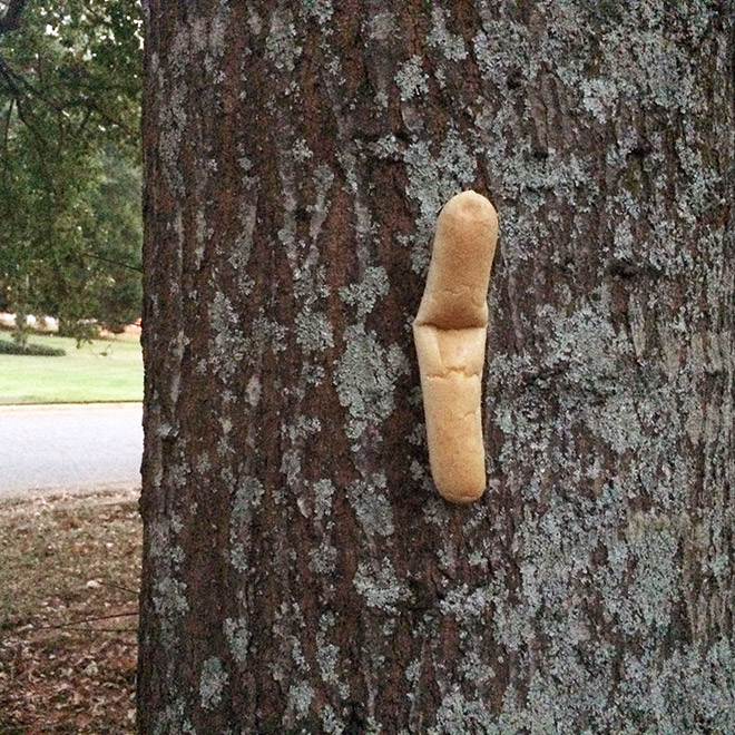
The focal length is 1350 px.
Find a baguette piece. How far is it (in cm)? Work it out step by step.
Location: (456, 344)
Endpoints: (451, 500), (462, 193)
Size in pixels = sqrt((462 - 451)^2 + (500 - 193)^2) = 307 px
Actual size: about 17.0 cm
Distance from the camera = focal length * actual size / size in pixels = 1350 * 17.0 / 307 = 74.8 cm
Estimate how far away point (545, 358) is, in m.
0.78
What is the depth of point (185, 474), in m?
0.82
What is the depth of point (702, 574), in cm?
82.5
